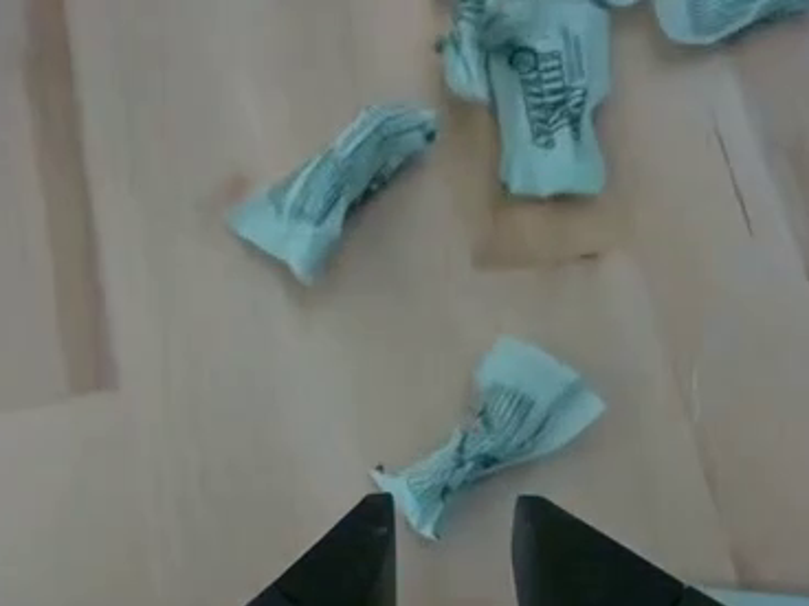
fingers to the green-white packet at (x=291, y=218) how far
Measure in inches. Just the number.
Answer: 3.5
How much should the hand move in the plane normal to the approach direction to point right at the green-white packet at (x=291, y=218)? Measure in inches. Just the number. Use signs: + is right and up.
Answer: (-1.3, +1.5)
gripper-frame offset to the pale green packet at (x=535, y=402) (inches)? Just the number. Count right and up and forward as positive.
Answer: (+0.8, +0.0, +2.1)
